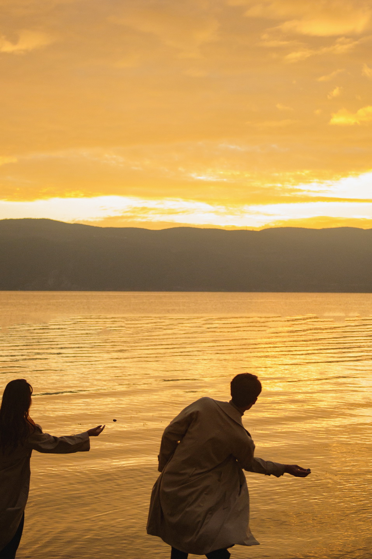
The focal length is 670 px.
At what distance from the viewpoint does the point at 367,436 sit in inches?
542

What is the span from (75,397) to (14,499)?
534 inches

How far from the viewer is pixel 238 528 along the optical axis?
475cm

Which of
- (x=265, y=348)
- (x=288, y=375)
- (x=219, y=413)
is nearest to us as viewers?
(x=219, y=413)

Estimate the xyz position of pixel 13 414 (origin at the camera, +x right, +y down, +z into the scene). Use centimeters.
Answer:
(-129, 102, 501)

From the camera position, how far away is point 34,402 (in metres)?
17.7

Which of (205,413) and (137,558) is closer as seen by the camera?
(205,413)

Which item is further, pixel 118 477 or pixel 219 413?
pixel 118 477

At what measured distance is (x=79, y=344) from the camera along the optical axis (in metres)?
37.4

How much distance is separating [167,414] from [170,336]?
1139 inches

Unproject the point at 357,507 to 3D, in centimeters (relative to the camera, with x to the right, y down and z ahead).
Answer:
(235, 313, 934)

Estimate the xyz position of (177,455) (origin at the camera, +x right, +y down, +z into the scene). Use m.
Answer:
(-0.06, 1.27, 4.87)

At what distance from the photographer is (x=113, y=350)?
3351 centimetres

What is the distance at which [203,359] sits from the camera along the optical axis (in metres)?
29.7

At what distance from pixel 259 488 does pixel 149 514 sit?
581cm

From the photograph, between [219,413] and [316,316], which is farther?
[316,316]

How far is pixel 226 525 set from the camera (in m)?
4.73

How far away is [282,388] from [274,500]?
37.5 ft

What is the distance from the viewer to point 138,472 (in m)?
10.9

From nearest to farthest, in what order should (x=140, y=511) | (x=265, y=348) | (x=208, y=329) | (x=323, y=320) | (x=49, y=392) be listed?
(x=140, y=511), (x=49, y=392), (x=265, y=348), (x=208, y=329), (x=323, y=320)

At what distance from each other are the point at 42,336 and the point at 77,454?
31.6 metres

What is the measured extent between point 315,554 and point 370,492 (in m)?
2.55

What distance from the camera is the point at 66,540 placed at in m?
8.09
